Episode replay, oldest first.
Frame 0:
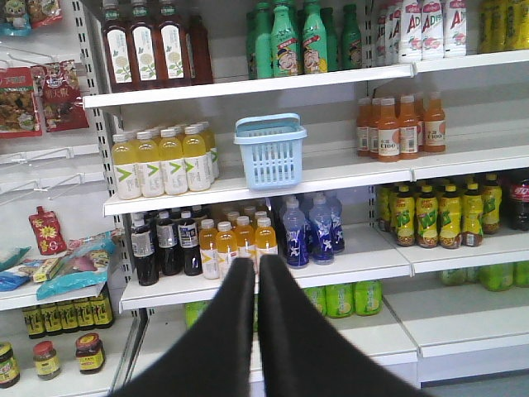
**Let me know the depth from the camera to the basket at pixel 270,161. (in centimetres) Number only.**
109

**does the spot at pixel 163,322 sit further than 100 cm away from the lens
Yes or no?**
Yes

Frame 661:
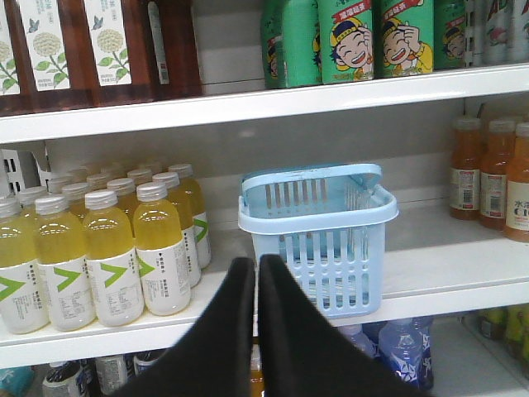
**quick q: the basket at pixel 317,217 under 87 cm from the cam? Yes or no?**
Yes

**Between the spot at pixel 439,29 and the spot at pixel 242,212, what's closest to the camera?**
spot at pixel 242,212

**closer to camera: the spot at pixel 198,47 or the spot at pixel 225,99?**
spot at pixel 225,99

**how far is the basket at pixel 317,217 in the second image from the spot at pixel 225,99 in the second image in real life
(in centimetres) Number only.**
18

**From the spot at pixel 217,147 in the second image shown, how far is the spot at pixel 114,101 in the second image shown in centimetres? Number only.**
34

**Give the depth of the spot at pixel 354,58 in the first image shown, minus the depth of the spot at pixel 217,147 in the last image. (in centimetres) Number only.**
48

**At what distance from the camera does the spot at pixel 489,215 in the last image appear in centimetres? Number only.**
75

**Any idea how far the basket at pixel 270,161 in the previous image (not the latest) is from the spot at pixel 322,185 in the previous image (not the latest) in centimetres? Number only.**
18

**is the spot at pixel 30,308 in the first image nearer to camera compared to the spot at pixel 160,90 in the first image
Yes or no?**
No

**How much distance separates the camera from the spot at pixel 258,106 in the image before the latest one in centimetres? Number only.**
144

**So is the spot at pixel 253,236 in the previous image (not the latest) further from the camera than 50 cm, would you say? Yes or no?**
Yes

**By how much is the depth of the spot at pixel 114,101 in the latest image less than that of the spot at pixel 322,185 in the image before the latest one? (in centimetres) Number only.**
63

